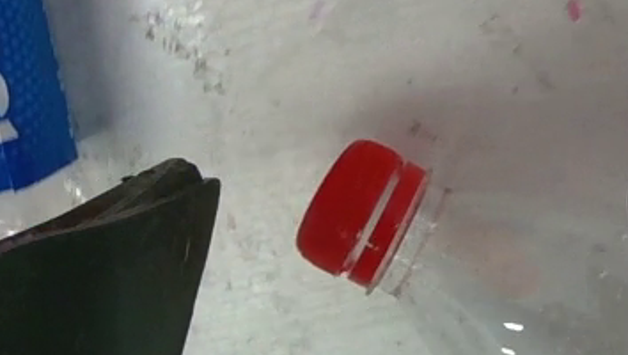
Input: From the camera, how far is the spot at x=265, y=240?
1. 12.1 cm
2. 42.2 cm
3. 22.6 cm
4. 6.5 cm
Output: 3. 22.6 cm
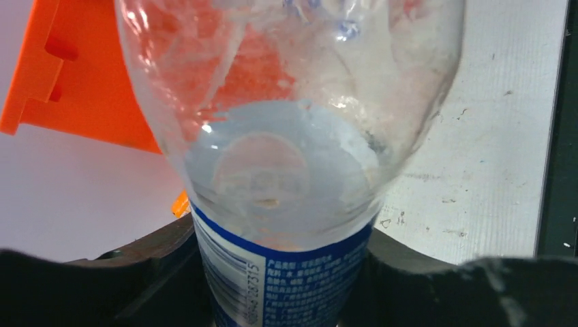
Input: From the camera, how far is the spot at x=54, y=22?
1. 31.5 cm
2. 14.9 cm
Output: 1. 31.5 cm
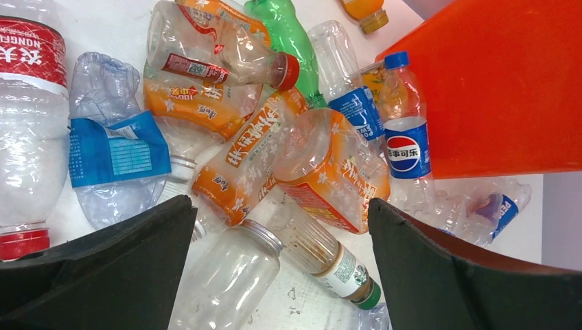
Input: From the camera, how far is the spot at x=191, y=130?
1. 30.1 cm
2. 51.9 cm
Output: 1. 30.1 cm
